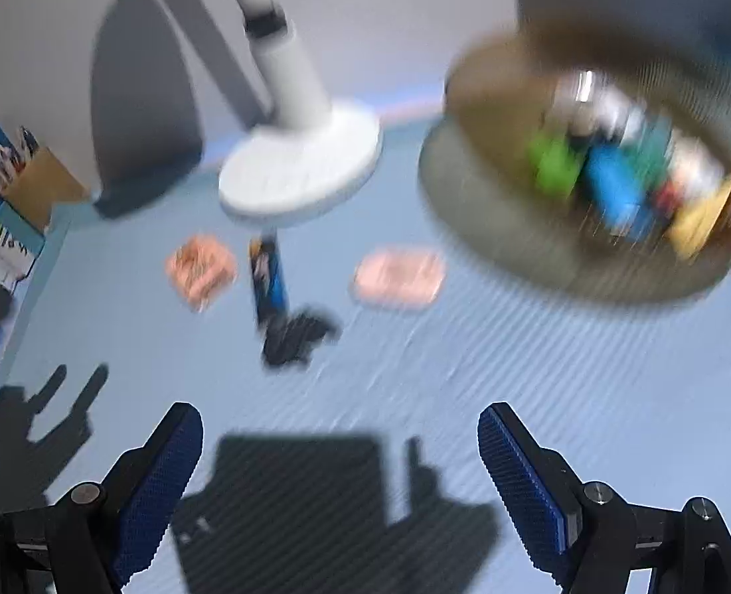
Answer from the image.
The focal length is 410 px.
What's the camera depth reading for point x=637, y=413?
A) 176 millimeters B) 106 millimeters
A

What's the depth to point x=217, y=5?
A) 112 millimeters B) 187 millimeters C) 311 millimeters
C

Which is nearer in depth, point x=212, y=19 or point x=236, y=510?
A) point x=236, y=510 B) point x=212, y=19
A

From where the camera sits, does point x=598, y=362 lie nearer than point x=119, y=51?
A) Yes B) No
A

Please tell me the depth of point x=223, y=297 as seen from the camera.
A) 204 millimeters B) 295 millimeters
B

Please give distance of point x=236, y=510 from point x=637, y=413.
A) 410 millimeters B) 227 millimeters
B

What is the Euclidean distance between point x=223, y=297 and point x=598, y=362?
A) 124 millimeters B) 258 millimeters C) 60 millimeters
B

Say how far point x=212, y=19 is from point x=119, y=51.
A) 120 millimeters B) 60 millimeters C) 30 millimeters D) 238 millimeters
A

